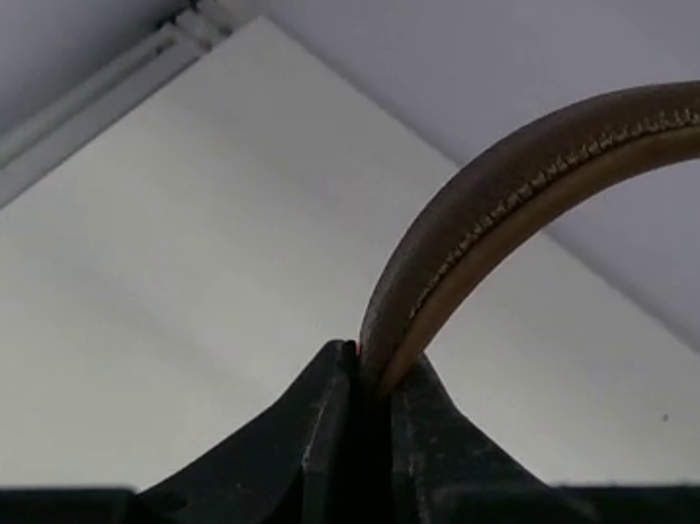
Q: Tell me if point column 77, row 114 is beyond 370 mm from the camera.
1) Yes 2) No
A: 1
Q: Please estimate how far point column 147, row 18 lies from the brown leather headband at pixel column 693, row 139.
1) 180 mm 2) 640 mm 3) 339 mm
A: 2
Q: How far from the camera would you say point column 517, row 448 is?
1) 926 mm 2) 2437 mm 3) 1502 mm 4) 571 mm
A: 4
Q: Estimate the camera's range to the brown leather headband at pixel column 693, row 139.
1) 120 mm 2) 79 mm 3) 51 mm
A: 1
